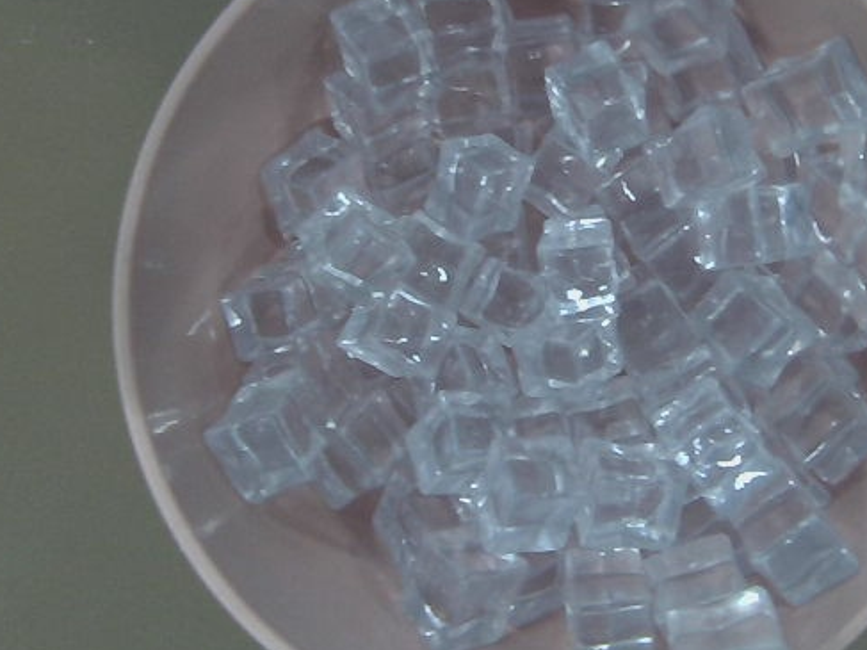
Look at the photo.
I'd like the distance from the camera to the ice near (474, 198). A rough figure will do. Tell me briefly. Close to 24 centimeters.
